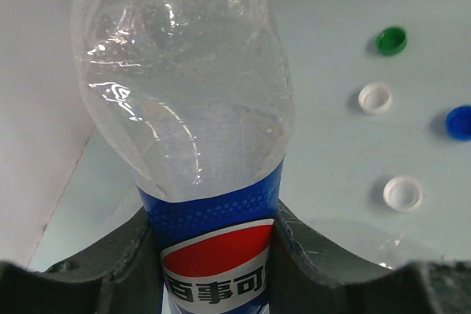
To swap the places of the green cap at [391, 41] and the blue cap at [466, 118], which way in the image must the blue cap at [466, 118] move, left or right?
left

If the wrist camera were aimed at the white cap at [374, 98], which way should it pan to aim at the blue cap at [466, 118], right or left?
right

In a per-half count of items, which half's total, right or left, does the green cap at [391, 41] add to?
right

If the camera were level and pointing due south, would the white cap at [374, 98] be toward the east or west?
west

